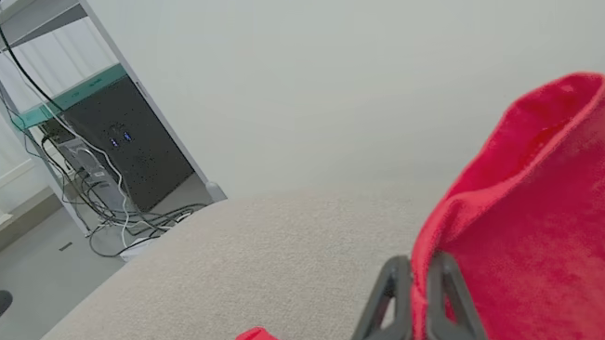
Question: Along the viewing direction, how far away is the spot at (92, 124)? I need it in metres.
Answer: That's 1.811 metres.

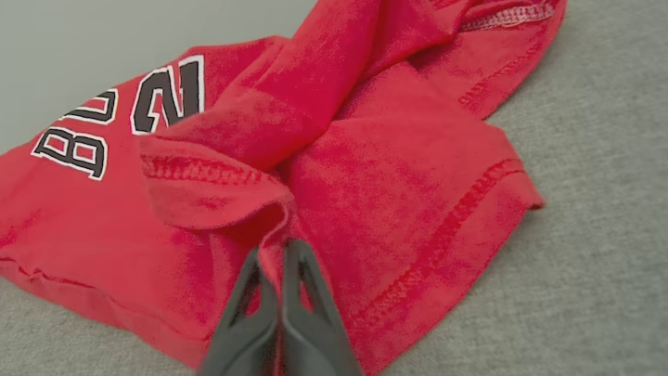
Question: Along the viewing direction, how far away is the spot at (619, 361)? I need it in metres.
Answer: That's 0.108 metres.

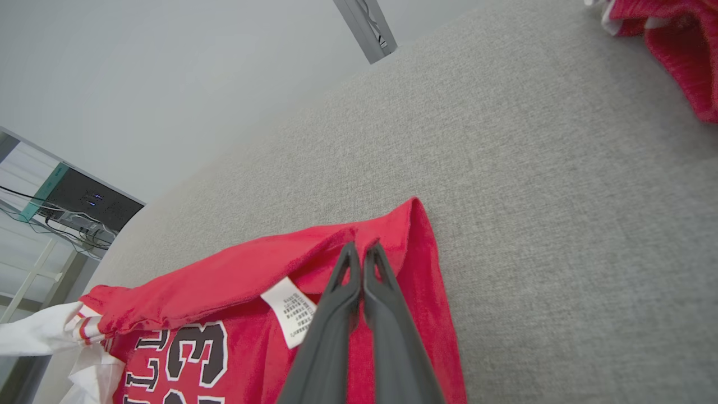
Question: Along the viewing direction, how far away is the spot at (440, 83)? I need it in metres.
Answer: That's 0.220 metres.

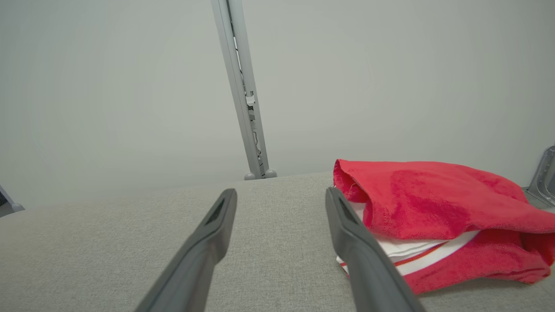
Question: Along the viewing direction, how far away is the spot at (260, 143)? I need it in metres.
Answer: That's 0.732 metres.

